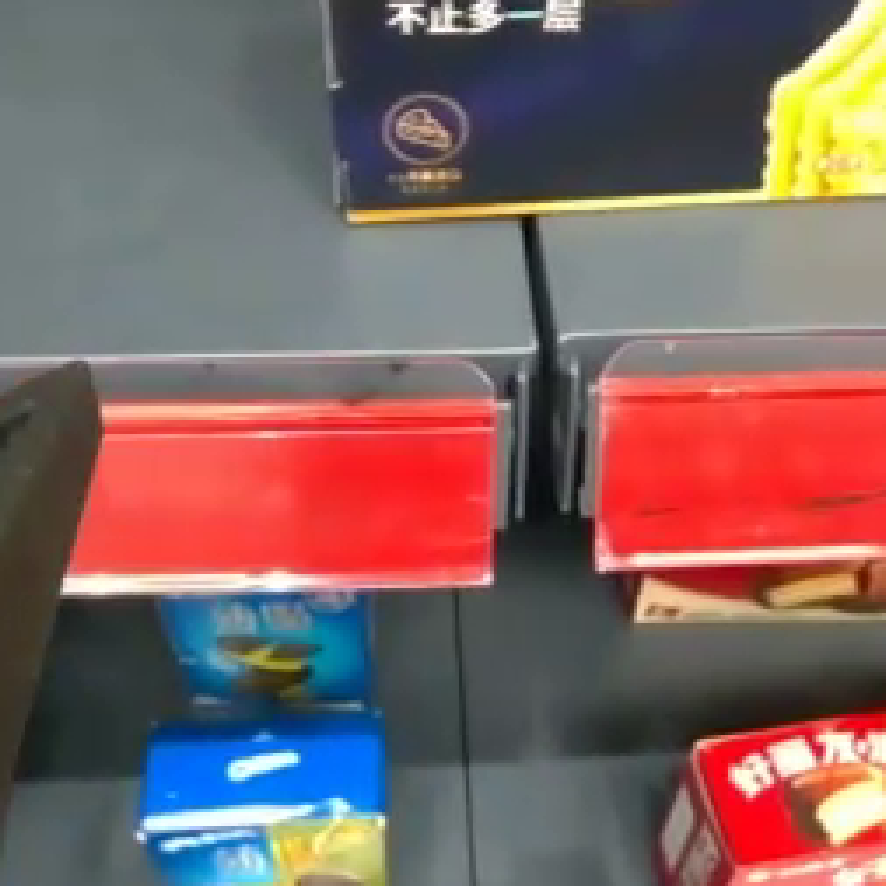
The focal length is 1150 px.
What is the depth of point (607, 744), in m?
0.584
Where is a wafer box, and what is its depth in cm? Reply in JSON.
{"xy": [674, 5], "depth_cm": 21.1}
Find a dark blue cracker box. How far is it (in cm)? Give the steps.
Location: (264, 789)
Endpoints: (141, 828), (382, 816)
Apparent size = √((382 - 141)² + (828 - 816)²) = 241 px
Real size ≈ 9.4 cm
Depth = focal length × real size / apparent size = 1150 × 9.4 / 241 = 44.9 cm
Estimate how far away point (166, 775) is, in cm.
45.3
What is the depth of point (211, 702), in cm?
56.5
